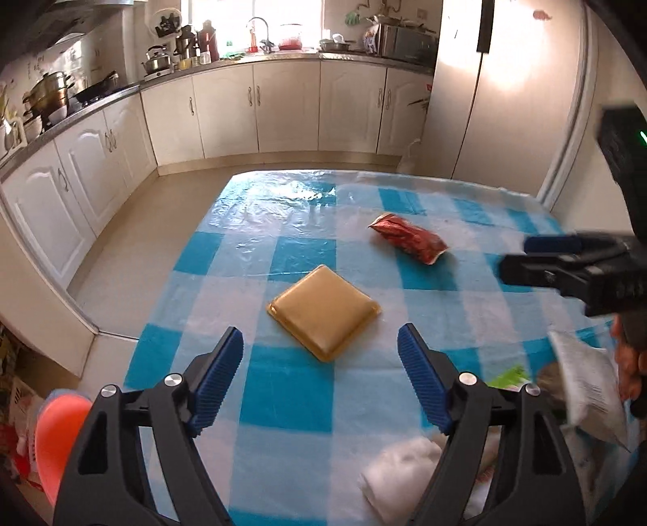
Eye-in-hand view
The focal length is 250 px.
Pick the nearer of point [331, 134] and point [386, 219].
Point [386, 219].
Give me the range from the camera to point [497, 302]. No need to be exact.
8 inches.
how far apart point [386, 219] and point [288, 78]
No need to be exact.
57 inches.
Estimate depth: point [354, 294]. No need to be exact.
7 inches.
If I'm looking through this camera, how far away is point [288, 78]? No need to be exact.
46 inches.
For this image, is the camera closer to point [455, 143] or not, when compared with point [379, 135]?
Yes.
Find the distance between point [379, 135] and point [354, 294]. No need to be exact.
63 inches.
